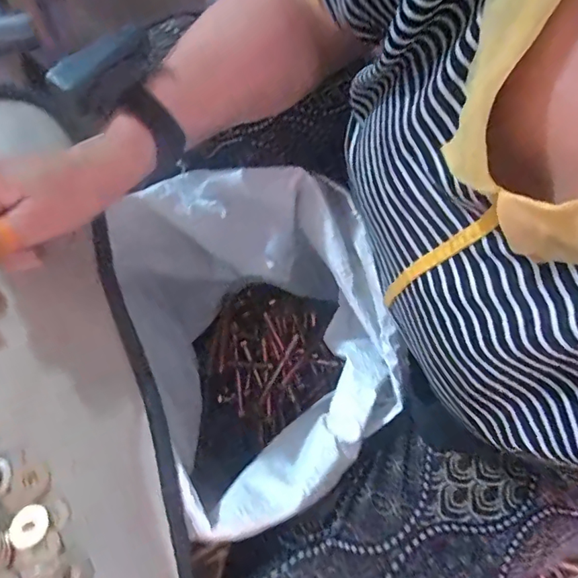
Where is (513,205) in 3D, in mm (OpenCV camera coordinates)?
(100, -37, 220)

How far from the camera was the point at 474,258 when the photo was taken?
0.277 meters

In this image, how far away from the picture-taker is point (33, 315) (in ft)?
1.072

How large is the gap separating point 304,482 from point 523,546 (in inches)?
6.07

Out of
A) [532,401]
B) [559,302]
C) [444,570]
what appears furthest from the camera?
[444,570]

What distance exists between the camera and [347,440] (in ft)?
1.171

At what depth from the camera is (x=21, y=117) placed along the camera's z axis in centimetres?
36.7

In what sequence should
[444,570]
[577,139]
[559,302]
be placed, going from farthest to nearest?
[444,570] → [559,302] → [577,139]

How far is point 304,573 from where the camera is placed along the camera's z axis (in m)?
0.312

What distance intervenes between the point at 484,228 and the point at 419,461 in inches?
7.45

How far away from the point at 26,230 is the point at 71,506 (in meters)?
0.172

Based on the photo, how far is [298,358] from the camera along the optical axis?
621mm

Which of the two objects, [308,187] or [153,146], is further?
[308,187]

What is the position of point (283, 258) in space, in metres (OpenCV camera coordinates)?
(-0.006, -0.030, 0.490)

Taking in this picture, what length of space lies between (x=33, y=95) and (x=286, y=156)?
208 mm

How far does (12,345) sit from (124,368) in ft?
0.243

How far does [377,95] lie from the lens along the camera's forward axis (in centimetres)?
34.1

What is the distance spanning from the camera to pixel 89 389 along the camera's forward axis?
328mm

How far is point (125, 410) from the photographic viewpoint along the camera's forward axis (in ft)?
1.083

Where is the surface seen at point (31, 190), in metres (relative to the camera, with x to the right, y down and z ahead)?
(-0.154, -0.059, 0.295)

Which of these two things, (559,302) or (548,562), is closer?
(559,302)

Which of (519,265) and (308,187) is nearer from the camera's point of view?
(519,265)

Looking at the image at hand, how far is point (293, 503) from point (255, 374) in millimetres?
304
